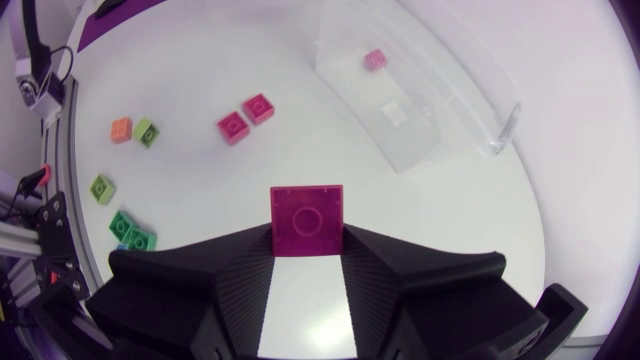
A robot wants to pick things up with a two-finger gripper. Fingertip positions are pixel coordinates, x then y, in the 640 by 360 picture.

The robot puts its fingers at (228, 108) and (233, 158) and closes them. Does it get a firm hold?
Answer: Yes

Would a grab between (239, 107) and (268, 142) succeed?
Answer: No

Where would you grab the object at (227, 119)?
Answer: [[220, 114], [245, 152]]

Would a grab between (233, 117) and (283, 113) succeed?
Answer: No

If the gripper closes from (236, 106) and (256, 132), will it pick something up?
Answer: No

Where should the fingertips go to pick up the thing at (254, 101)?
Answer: [[246, 94], [273, 132]]

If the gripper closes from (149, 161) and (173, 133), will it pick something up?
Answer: No

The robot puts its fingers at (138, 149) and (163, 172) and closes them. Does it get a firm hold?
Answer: No

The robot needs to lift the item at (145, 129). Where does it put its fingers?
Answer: [[137, 149], [159, 122]]

